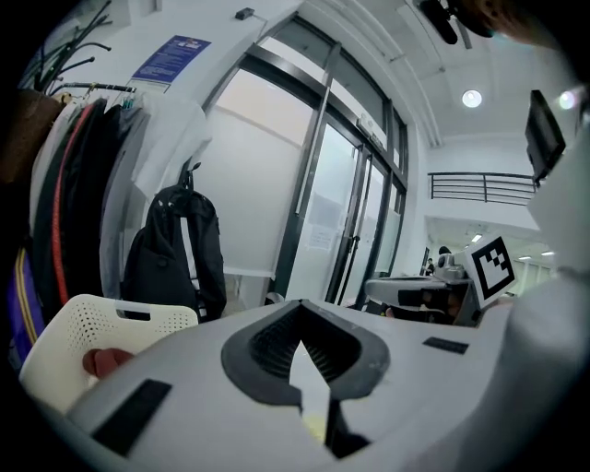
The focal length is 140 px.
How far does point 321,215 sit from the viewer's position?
4.585 feet

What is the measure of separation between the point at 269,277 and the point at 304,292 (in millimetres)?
455

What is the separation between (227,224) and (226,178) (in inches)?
13.35

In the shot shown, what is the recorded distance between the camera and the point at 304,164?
3.823 ft

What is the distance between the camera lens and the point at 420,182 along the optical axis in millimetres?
2400

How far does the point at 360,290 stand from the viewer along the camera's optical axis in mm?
2079

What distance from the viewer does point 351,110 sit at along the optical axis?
1.347 metres

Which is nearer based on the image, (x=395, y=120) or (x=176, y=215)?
(x=176, y=215)

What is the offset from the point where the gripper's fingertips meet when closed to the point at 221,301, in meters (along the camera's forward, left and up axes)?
(0.335, 0.287, -0.201)

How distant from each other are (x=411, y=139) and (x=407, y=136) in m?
0.143

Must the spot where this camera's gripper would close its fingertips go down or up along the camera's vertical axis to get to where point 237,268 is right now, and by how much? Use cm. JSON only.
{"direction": "down", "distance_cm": 23.6}

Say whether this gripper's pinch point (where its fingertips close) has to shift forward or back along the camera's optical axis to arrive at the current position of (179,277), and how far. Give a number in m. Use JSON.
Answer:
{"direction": "forward", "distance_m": 0.200}

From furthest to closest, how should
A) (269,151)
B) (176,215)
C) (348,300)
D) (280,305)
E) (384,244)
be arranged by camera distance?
(384,244)
(348,300)
(269,151)
(176,215)
(280,305)

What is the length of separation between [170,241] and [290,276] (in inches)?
42.72

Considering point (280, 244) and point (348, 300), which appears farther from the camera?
point (348, 300)

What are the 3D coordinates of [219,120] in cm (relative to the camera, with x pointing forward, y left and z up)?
(79.7, 58.5, 85.1)

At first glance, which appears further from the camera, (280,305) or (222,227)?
(222,227)

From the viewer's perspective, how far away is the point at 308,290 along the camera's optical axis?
146.9cm

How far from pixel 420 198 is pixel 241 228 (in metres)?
3.526

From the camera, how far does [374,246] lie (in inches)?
82.42

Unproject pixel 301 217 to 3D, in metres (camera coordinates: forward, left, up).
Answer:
(1.238, -0.040, 0.142)

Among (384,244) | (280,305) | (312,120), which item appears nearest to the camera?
(280,305)

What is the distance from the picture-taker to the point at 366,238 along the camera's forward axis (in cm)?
191.1

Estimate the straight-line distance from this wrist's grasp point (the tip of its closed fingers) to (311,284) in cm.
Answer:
146.4

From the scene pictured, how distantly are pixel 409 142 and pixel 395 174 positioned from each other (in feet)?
5.010

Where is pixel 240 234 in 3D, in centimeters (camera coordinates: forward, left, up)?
(102.5, 44.1, -1.3)

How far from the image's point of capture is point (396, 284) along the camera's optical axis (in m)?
0.139
